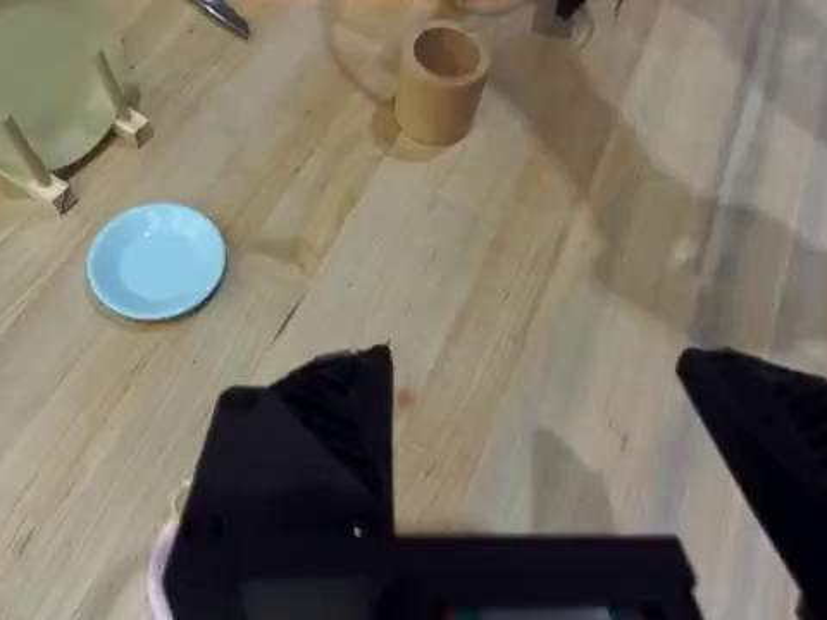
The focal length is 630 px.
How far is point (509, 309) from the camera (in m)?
0.391
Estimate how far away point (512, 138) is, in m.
0.451
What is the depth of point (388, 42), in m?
0.479
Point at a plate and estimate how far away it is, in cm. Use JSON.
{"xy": [155, 260], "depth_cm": 37.5}
